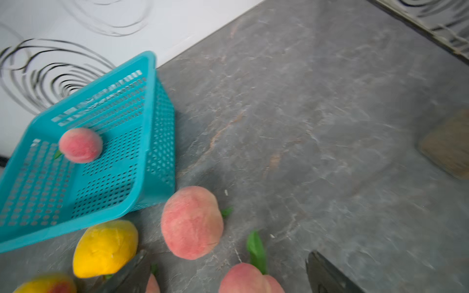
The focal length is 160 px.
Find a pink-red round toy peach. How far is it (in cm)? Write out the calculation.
Location: (191, 218)
Endpoints: (162, 232), (220, 213)
Size in the image = √((220 − 162)² + (232 − 213)²) = 61 px
True size ≈ 7.1 cm
Distance = focal length × true size / size in the image = 160 × 7.1 / 61 = 18.6 cm
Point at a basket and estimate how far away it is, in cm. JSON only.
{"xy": [59, 196], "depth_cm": 35.9}
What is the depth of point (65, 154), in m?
0.355
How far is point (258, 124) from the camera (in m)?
0.275
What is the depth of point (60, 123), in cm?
37.6
